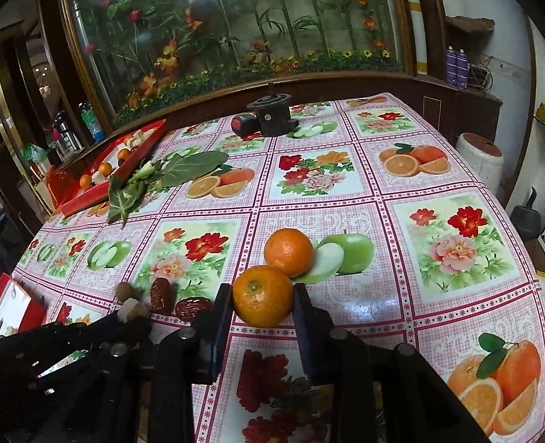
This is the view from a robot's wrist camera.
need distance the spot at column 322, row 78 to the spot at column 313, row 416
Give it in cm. 115.2
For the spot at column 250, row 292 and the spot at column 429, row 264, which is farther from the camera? spot at column 429, row 264
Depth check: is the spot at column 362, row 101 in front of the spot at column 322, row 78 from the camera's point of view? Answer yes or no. Yes
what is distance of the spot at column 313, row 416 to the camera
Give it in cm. 9.1
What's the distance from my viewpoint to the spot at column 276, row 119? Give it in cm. 34.2
